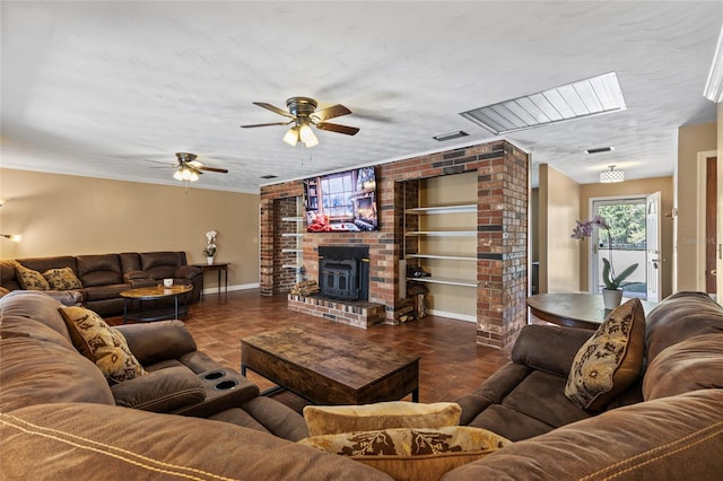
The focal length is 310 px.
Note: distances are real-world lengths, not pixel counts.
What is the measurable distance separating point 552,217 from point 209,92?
5022 millimetres

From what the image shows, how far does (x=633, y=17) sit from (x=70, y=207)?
7.31m

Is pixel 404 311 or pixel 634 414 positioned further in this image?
pixel 404 311

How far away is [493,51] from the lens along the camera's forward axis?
1.83 meters

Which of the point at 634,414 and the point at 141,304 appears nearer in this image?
the point at 634,414

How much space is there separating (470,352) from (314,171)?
3628 mm

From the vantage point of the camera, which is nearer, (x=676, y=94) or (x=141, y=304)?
(x=676, y=94)

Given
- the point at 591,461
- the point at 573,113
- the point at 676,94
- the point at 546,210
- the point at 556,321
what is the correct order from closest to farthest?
the point at 591,461 → the point at 556,321 → the point at 676,94 → the point at 573,113 → the point at 546,210

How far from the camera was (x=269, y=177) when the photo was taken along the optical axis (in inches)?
235

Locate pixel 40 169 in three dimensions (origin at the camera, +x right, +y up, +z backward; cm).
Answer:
(-510, 112, -499)

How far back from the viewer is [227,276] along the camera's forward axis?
7074mm

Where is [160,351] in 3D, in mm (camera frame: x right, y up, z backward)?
(-1325, -735, -2080)

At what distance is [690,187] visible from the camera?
9.39ft

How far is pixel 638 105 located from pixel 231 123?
3.59 meters

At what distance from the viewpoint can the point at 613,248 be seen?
714 cm

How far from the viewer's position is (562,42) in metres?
1.74

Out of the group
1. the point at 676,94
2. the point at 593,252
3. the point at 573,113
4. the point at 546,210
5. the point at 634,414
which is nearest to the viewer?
the point at 634,414

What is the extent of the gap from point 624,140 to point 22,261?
26.4 ft

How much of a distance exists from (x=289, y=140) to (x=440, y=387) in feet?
7.72

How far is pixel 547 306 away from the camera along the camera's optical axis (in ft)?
7.04

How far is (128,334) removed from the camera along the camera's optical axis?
204 cm

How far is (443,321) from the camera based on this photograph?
4.52 metres

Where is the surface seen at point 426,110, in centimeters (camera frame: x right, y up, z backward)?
(56, 113, -273)
